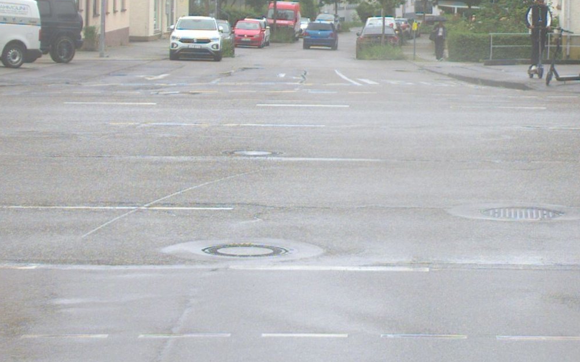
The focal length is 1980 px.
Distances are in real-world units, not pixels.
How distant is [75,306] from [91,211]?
5.49m

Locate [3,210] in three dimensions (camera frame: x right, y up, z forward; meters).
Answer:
(-2.68, -0.28, 18.67)

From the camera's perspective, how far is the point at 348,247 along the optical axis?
16304 millimetres

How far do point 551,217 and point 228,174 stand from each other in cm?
422

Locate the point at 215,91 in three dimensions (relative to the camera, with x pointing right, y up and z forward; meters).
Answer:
(-1.35, 1.61, 35.66)

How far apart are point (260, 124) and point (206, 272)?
41.1ft

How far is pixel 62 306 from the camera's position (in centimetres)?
1319

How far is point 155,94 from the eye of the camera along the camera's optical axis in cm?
3396

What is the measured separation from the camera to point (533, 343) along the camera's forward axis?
38.0 feet

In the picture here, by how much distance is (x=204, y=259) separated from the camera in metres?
15.6

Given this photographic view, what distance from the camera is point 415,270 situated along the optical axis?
15.2 metres

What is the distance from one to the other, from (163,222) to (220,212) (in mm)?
869

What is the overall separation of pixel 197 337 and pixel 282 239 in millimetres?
4888

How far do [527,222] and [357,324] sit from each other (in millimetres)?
6073

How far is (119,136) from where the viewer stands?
2559 centimetres

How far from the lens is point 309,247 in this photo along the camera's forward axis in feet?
53.4

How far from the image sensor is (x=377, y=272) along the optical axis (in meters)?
15.1

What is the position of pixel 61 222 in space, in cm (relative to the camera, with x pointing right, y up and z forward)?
(-204, -37, 1775)
